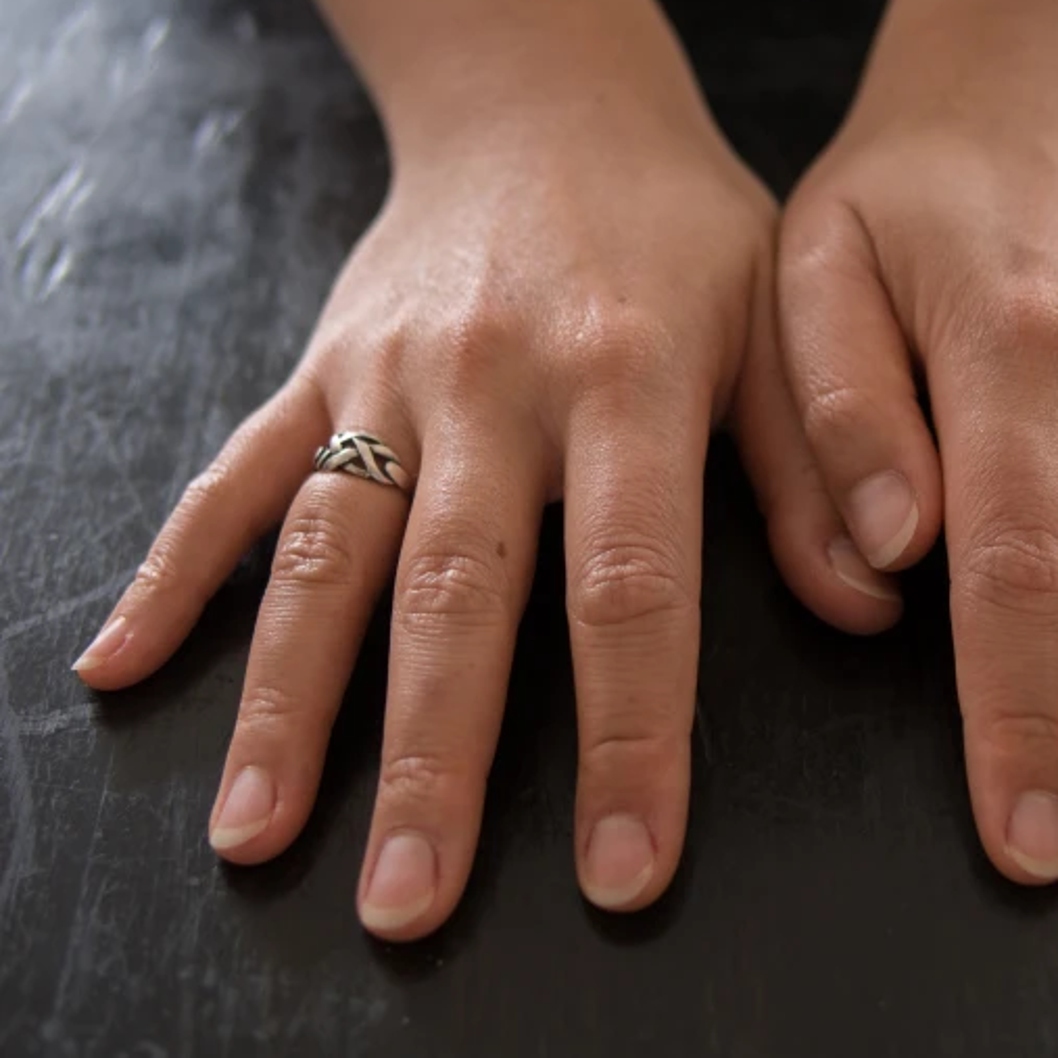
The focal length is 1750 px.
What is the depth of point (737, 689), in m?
0.310
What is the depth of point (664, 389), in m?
0.316
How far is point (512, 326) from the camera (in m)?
0.323
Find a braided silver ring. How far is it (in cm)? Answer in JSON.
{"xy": [364, 460], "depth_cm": 31.3}
